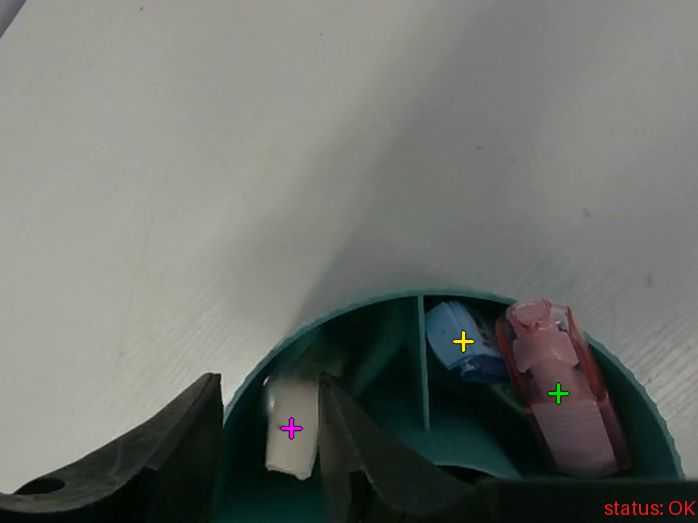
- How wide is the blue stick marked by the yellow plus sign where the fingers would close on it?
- around 1.8 cm
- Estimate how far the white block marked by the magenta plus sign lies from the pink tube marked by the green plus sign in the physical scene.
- around 8.2 cm
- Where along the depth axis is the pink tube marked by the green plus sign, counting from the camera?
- around 16.2 cm
